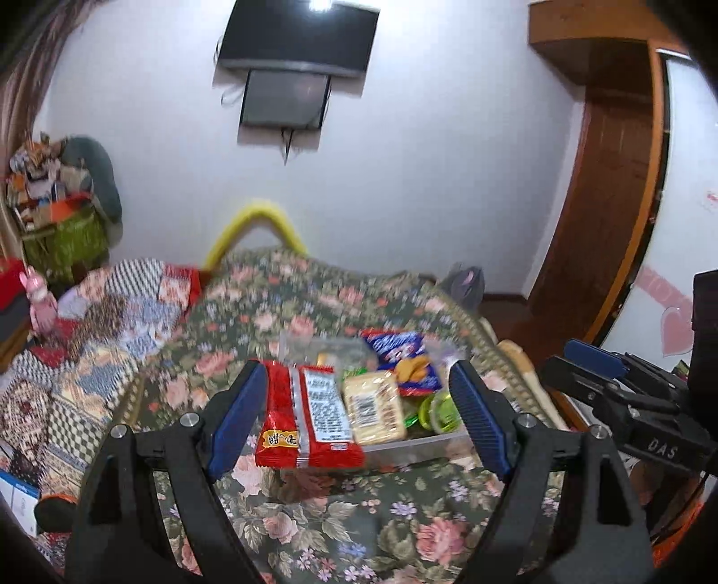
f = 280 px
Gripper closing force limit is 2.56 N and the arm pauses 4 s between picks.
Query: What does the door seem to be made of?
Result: Brown wood.
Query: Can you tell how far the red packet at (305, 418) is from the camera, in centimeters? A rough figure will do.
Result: 21 cm
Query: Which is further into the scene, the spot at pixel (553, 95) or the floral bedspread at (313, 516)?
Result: the spot at pixel (553, 95)
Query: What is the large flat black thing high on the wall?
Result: It is a wall-mounted television.
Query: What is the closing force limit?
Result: The closing force limit is 2.56 N.
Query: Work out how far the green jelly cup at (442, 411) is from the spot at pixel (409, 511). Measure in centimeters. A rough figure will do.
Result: 12 cm
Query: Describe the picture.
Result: A gripper reaches toward a clear container of packaged snacks on a floral cloth in a room with a wall-mounted screen.
